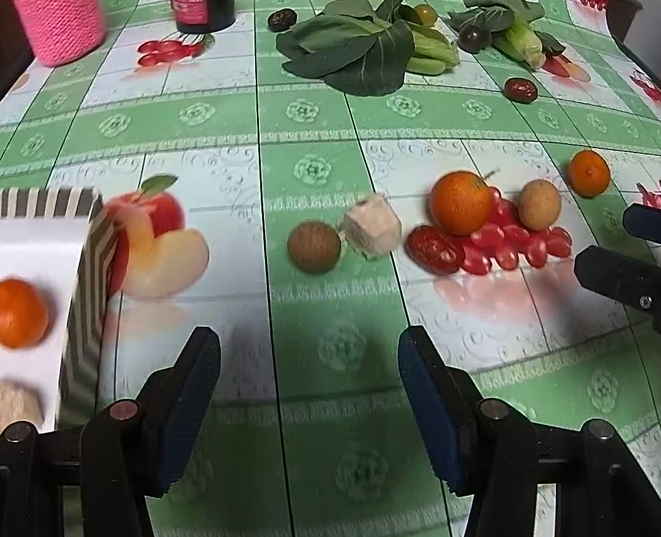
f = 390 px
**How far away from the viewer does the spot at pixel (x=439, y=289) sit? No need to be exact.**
17 centimetres.

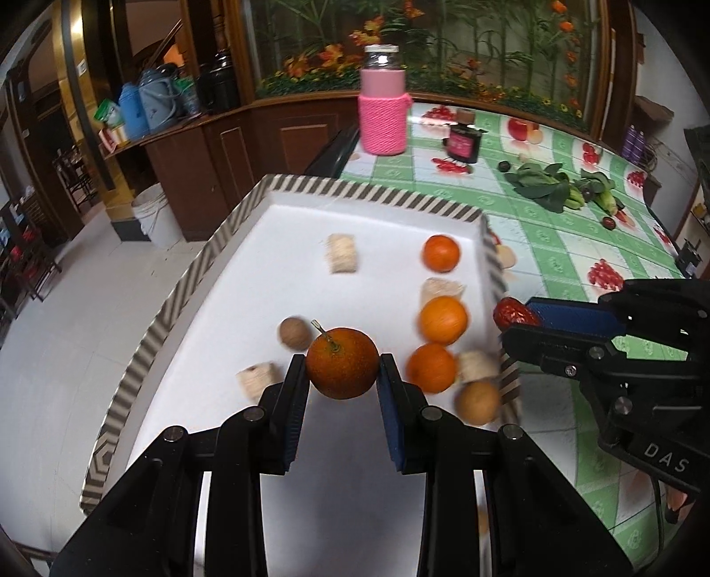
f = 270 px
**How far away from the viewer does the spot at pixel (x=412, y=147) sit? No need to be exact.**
43 centimetres.

